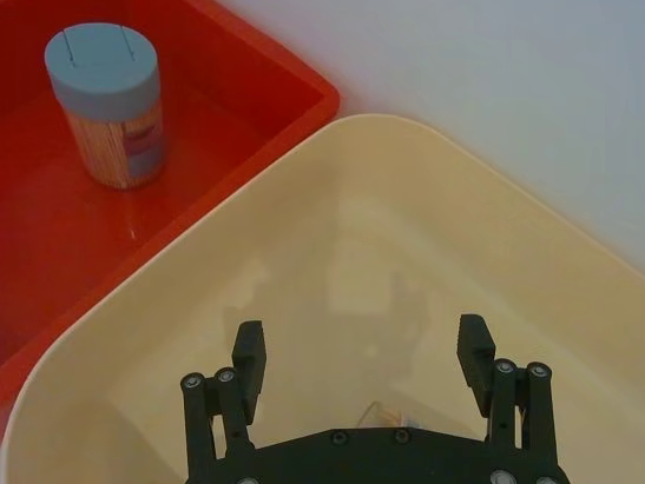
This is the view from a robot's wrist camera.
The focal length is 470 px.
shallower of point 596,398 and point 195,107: Point 596,398.
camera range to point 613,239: 23.7 cm.
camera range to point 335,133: 24.4 cm.
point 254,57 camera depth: 27.2 cm.
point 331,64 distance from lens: 28.8 cm.
